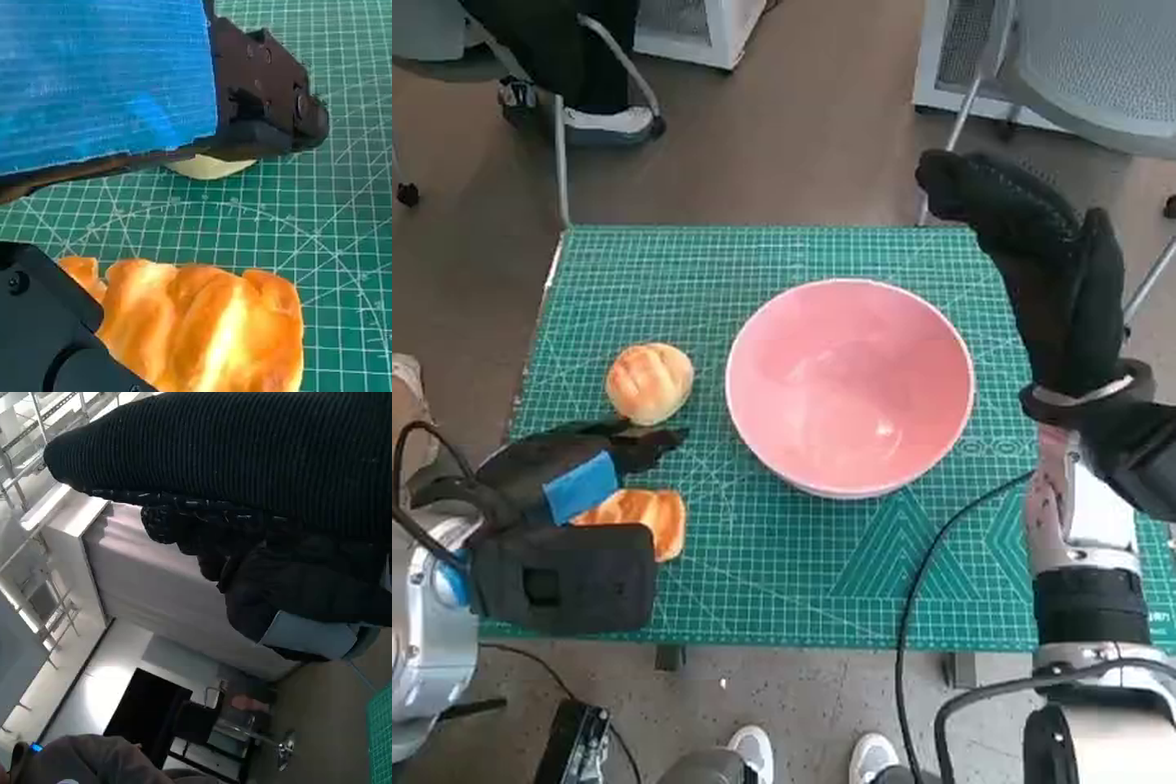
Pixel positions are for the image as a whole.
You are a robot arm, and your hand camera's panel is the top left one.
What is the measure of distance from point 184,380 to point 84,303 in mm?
73

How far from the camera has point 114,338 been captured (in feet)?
0.542

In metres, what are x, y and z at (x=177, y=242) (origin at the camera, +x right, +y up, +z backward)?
(-0.009, -0.024, -0.250)

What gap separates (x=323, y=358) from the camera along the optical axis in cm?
20.1

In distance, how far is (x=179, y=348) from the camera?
0.159m

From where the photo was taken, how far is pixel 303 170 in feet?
0.890

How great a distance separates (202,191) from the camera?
0.887 ft

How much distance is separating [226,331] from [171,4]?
0.364ft

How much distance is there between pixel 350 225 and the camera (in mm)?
244

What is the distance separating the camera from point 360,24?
355 millimetres

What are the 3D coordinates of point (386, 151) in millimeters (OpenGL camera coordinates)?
(105, 24, -273)

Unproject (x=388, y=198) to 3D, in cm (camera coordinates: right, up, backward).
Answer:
(9.9, -0.1, -25.2)

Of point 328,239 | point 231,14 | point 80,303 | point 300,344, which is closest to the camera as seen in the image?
point 80,303

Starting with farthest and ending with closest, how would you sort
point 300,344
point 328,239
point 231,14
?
point 231,14 > point 328,239 > point 300,344

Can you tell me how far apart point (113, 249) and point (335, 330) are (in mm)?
115

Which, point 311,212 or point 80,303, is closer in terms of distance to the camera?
point 80,303

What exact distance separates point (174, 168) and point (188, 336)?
128 mm

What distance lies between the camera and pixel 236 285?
6.68 inches

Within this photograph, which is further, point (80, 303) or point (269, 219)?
point (269, 219)

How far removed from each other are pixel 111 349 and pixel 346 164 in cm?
16.8

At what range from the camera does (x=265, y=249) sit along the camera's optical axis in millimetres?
241

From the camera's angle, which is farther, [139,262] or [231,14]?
[231,14]

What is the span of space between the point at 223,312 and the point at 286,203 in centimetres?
10.9
